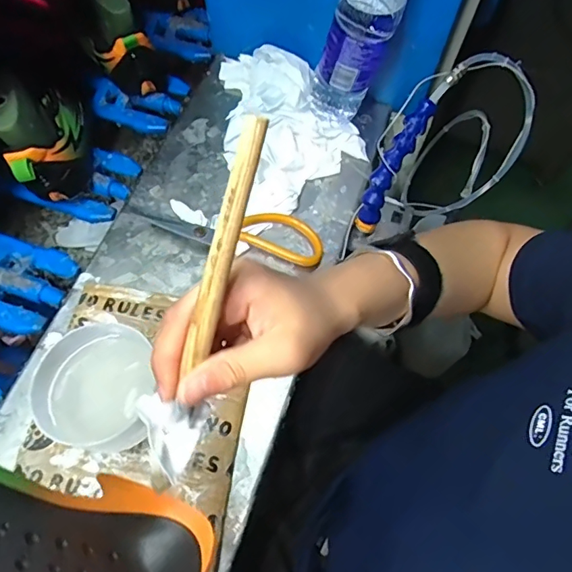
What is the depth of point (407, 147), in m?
0.485
